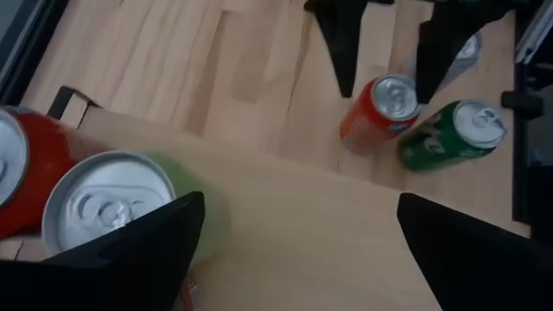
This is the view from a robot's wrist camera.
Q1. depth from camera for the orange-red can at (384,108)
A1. Around 282 millimetres

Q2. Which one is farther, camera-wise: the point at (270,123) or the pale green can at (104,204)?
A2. The point at (270,123)

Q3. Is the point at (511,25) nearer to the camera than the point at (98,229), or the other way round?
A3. The point at (98,229)

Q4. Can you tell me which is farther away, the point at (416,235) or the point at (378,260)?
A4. The point at (378,260)

